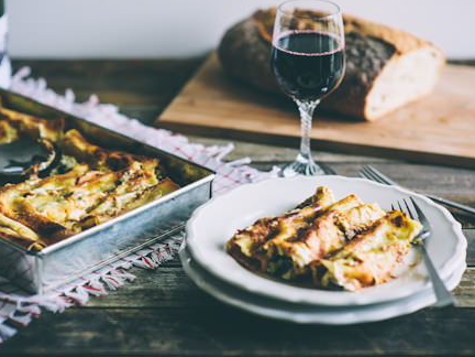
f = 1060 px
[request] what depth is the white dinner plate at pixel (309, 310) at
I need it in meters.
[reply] Looks like 0.863 m.
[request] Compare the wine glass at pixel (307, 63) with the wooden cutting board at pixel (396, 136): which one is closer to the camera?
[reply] The wine glass is nearer the lens.
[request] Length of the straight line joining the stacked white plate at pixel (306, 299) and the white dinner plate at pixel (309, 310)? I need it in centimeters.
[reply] Around 1.7 cm.
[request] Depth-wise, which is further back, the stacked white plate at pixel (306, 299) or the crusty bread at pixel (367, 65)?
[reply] That would be the crusty bread.
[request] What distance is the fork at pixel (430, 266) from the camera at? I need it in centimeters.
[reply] 88.5 cm.
